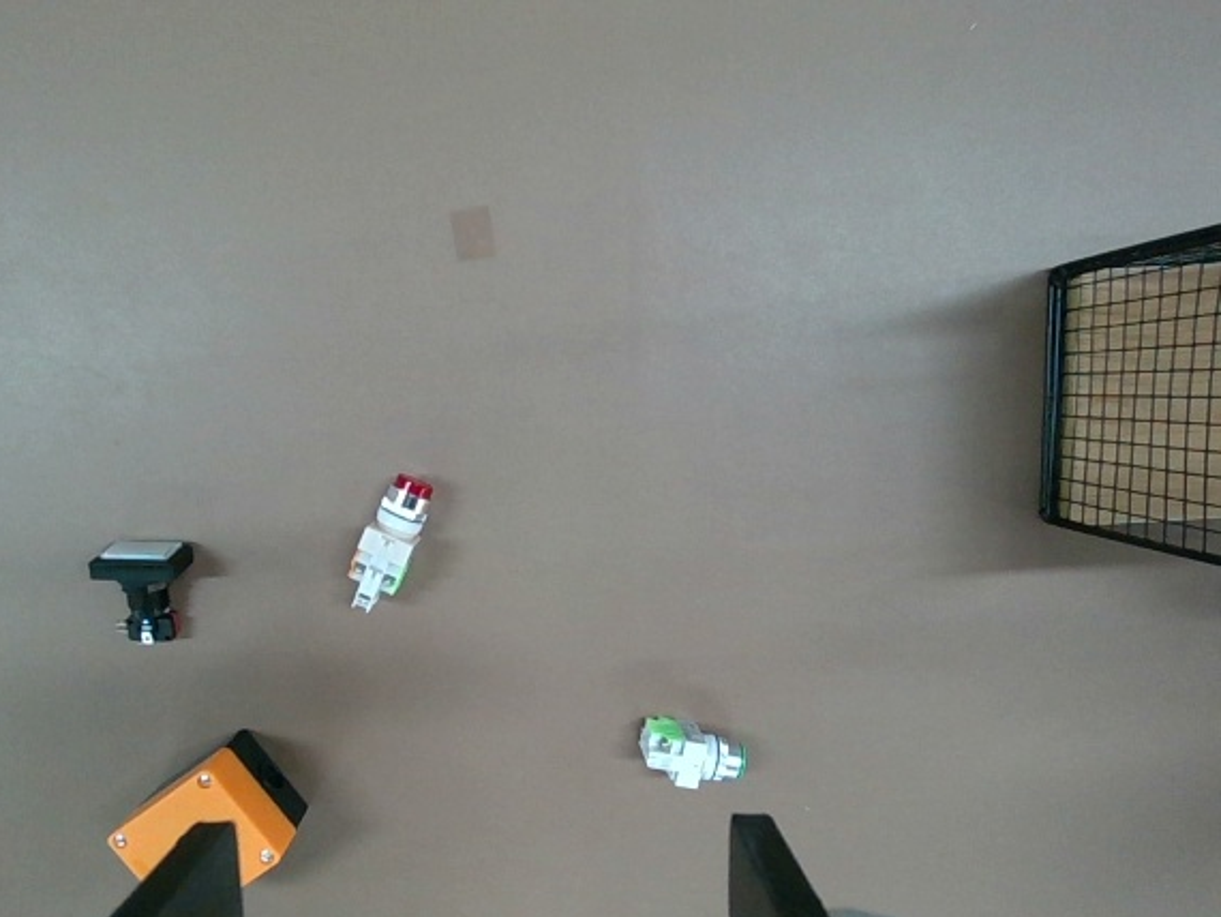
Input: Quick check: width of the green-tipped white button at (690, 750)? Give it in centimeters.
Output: 3.7 centimeters
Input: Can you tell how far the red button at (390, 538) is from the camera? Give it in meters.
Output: 0.492 meters
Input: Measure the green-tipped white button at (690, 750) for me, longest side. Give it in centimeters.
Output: 7.0 centimeters
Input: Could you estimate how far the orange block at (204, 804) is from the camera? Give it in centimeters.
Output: 48.4 centimeters
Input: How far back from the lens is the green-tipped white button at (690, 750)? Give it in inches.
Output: 20.1 inches
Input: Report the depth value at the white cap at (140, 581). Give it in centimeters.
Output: 49.2 centimeters
